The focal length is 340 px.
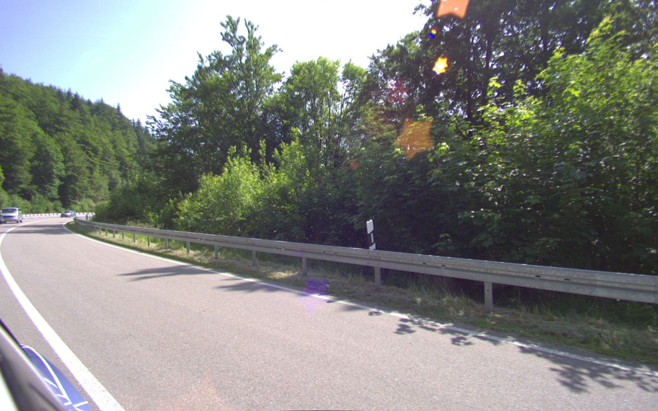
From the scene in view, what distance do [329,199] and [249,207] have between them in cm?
415

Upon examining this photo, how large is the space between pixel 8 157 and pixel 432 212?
91461 mm

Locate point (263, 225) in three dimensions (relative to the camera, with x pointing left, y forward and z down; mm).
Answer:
(2586, 14665, 891)

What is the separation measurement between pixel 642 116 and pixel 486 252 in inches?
149

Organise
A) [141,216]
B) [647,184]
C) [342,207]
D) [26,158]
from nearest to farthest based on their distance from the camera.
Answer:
[647,184]
[342,207]
[141,216]
[26,158]

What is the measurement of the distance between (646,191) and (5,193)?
96.9m

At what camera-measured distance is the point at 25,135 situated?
72272 millimetres

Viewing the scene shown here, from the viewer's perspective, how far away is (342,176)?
41.5 ft

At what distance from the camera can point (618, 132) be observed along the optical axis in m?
6.56

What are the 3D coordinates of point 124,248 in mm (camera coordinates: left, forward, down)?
(8621, 14766, 1848)

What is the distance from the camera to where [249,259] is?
11.7m

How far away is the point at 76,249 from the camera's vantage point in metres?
14.4

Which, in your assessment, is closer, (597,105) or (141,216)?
(597,105)

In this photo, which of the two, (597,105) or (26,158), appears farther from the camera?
(26,158)

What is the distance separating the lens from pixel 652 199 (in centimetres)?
676

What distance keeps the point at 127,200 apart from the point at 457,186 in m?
32.9

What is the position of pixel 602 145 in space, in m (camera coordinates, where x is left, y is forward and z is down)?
(-6.04, 7.40, -1.23)

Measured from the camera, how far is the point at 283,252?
26.6 feet

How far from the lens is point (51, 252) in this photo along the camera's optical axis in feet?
42.9

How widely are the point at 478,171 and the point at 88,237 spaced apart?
2301 cm

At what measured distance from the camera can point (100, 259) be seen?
11145mm

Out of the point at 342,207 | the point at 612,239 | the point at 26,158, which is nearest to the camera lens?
the point at 612,239

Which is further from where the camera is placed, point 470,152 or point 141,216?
point 141,216
